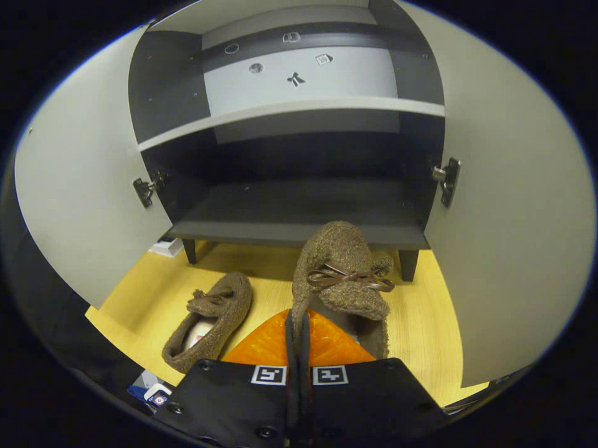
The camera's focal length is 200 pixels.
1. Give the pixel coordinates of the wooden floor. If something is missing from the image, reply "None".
[146, 292]
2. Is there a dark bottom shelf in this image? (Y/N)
Y
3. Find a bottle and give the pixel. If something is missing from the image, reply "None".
None
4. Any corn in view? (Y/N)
N
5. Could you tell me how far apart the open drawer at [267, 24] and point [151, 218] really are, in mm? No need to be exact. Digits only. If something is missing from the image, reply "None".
None
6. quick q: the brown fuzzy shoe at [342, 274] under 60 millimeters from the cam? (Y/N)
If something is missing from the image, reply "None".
N
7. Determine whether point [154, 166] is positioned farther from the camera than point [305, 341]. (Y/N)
Y
